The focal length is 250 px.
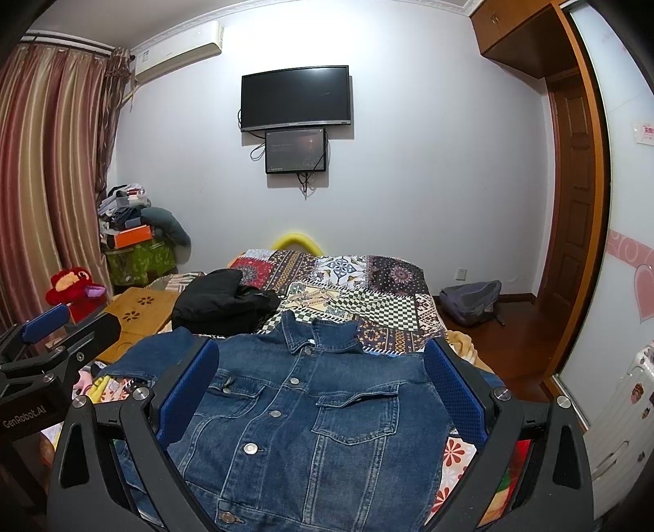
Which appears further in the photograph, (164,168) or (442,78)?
(164,168)

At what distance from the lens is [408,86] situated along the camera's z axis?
4.143ft

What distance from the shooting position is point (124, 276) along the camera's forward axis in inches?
56.36

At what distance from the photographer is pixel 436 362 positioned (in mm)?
96

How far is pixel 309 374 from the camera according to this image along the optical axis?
45.4cm

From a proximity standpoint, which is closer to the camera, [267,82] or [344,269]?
[344,269]

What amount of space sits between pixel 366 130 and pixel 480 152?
840 mm

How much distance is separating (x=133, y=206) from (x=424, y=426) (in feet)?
6.406

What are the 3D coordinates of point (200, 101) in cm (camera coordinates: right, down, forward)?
(-87.8, -125.7, 139.7)

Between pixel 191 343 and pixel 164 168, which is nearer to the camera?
pixel 191 343

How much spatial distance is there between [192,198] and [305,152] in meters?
0.918

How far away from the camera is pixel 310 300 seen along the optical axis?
0.696m

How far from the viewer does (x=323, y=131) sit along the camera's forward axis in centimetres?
138.5

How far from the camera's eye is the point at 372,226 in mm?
1640

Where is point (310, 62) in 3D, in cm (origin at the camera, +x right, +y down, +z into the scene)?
(-5.9, -139.8, 125.7)

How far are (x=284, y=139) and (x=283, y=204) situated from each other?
443 millimetres

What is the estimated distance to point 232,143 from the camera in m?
1.512

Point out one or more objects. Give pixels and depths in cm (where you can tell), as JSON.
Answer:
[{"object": "wardrobe", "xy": [621, 245]}, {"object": "sleeve", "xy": [143, 356], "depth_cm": 44.2}, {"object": "backpack", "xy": [469, 300], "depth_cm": 143.5}]
